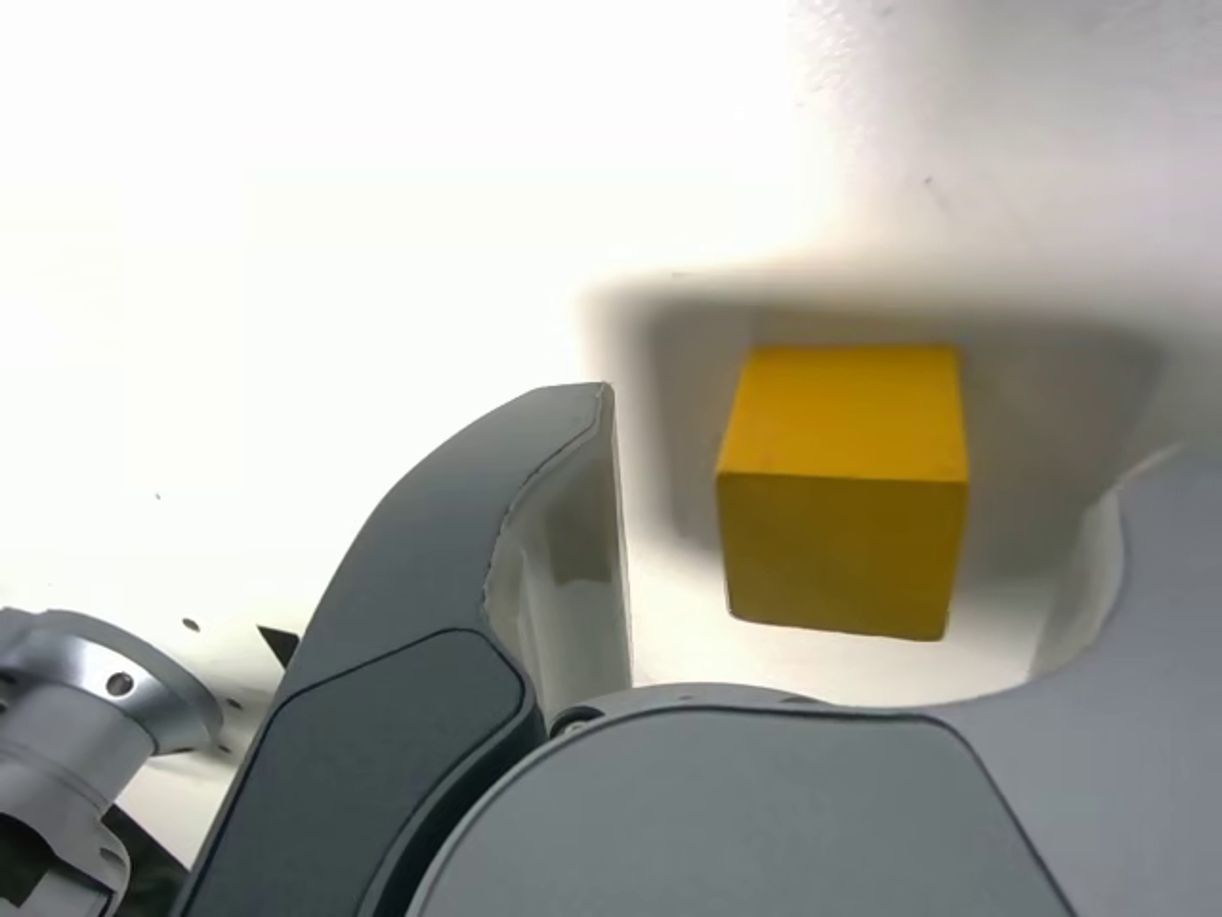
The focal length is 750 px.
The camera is 13.5 cm above the work surface.
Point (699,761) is 10.6 cm above the work surface.
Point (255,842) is 12.0 cm above the work surface.
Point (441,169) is 0.0 cm above the work surface.
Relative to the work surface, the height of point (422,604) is 9.4 cm.
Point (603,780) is 11.0 cm above the work surface.
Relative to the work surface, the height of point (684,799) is 11.0 cm.
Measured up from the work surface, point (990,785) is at 10.4 cm.
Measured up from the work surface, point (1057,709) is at 9.5 cm.
